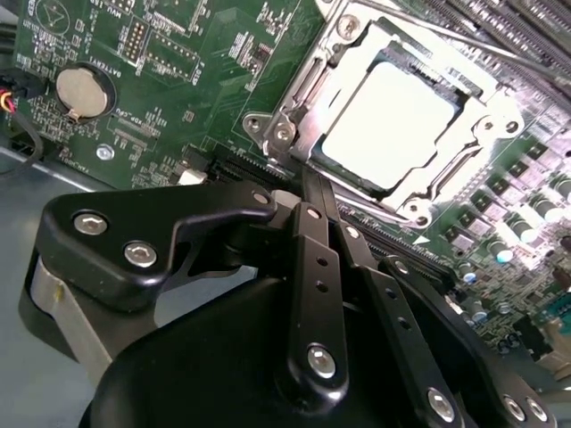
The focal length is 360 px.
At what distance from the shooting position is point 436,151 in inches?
5.86

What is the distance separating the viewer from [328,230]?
0.122 m

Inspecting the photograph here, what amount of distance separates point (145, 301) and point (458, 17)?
13.8 cm

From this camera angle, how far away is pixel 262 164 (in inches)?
6.33

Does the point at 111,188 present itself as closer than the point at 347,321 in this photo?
No

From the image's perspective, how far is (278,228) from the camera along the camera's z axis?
0.362ft

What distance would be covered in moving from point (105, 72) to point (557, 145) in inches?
7.62

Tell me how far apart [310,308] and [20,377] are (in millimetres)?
258

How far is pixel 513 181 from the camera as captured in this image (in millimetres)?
159

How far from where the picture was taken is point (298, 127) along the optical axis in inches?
5.65

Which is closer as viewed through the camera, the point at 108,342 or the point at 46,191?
the point at 108,342

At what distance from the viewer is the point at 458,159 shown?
15.1 centimetres

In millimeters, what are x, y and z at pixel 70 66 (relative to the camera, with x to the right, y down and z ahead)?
(-84, -57, 137)

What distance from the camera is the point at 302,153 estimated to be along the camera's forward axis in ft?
0.491

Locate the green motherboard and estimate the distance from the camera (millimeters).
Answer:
(179, 53), 138 millimeters

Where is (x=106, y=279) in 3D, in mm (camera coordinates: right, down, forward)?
(-33, 13, 66)

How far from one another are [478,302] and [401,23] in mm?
158

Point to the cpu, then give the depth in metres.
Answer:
(387, 125), 0.141 metres

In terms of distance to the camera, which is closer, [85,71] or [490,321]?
[85,71]

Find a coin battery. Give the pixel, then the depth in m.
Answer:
(82, 92), 0.141 m
